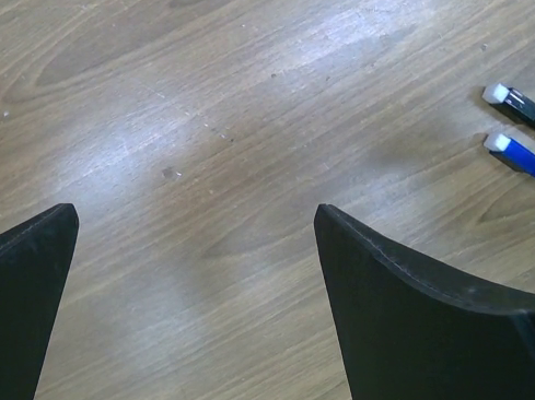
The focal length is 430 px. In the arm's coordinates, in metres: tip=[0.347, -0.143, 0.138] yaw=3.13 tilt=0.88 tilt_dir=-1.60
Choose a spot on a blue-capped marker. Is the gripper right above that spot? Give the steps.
Blue-capped marker: at (506, 150)
Where the gripper would land: (199, 191)
Error right in the picture ≈ 0.186 m
Error up in the picture ≈ 0.025 m
Picture right, in the arm's axes = (cos(yaw), sin(yaw)) = (cos(3.13), sin(3.13)) = (-1.000, 0.012)
Picture up, in the arm's axes = (-sin(yaw), cos(yaw)) = (-0.012, -1.000)
Move = error right × picture right + error up × picture up = 0.186 × (-1.000, 0.012) + 0.025 × (-0.012, -1.000) = (-0.186, -0.023) m
New position = tip + move = (0.347, -0.143) + (-0.186, -0.023) = (0.161, -0.166) m
Length of the move = √((-0.186)² + (-0.023)²) = 0.187 m
Lined up (within 0.02 m)? 0.187 ≥ 0.02, so no
